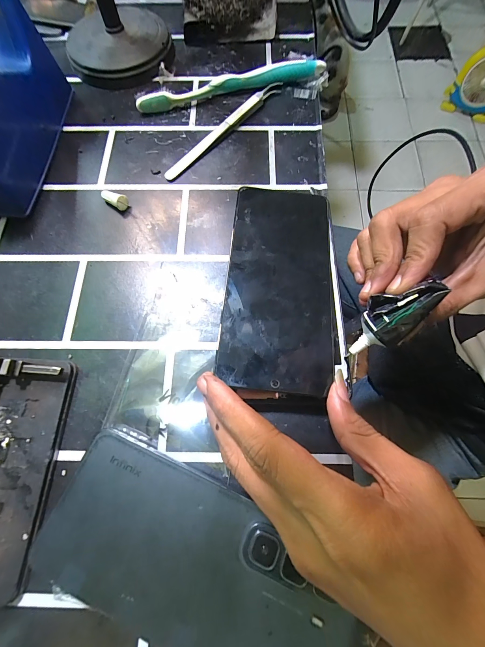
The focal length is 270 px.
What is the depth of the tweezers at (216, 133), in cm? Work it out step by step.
Edges: (165, 178), (277, 83)
Real size parallel to the image plane: about 13.6 cm
Size in the image = sqrt((277 - 165)^2 + (178 - 83)^2) = 147 px
Depth = focal length * real size / size in the image = 270 * 13.6 / 147 = 25.0 cm
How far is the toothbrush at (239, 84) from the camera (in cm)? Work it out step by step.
Edges: (135, 105), (326, 64)
Real size parallel to the image plane: about 18.8 cm
Size in the image = sqrt((326 - 135)^2 + (105 - 64)^2) = 195 px
Depth = focal length * real size / size in the image = 270 * 18.8 / 195 = 26.0 cm
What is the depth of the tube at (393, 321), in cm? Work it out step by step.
Edges: (348, 354), (449, 289)
Real size parallel to the image plane: about 6.8 cm
Size in the image = sqrt((449 - 348)^2 + (354 - 289)^2) = 120 px
Depth = focal length * real size / size in the image = 270 * 6.8 / 120 = 15.3 cm
